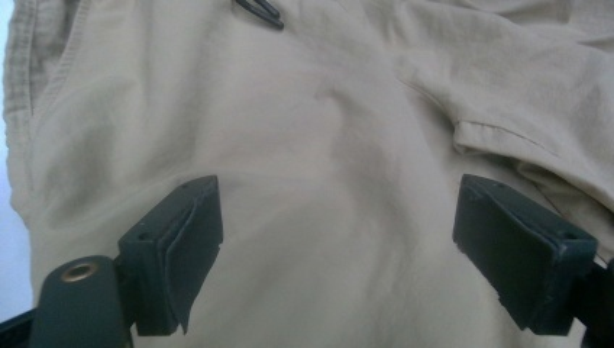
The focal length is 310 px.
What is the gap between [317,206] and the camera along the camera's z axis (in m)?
0.18

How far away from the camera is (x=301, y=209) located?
177 mm

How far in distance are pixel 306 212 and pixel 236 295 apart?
56 millimetres

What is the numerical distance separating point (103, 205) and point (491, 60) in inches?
12.12

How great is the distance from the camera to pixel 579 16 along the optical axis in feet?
1.08

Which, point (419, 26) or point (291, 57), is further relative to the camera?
point (419, 26)

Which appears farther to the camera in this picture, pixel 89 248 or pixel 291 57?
pixel 291 57

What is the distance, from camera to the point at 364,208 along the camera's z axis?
182 millimetres

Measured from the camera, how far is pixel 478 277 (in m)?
0.17

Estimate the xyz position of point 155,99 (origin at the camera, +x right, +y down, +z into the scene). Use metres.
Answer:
(-0.099, -0.049, 0.206)

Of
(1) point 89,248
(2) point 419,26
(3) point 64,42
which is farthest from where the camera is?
(2) point 419,26

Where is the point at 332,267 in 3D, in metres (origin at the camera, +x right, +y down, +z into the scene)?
(0.014, 0.048, 0.161)

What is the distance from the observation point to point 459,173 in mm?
206

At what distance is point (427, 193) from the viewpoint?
19.3 centimetres

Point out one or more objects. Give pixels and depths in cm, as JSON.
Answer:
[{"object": "shorts", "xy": [333, 145], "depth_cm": 20.4}]

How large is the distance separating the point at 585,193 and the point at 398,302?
0.14m

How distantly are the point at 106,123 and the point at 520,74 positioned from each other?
1.031ft

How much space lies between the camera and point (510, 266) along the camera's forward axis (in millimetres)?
75
